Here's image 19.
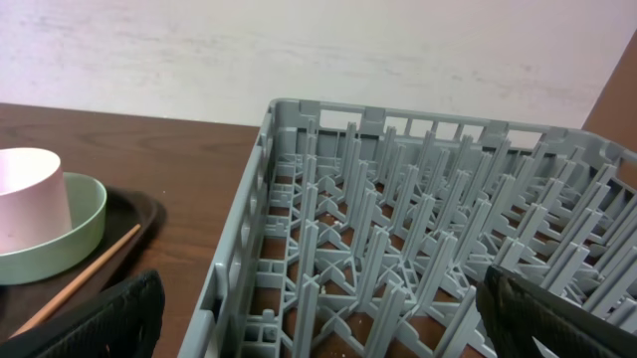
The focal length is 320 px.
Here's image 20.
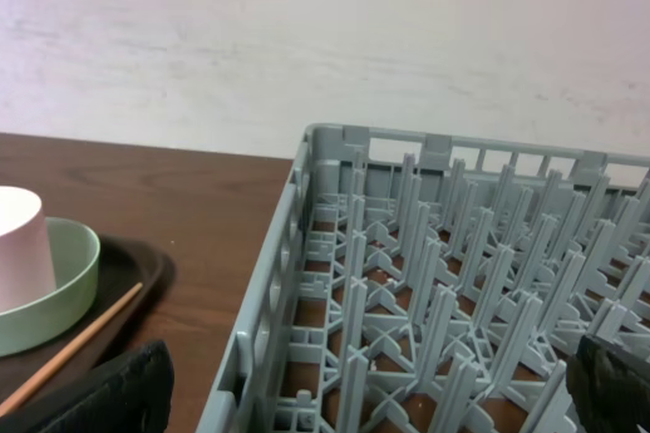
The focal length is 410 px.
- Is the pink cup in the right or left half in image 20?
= left
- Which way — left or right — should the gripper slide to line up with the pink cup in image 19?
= left
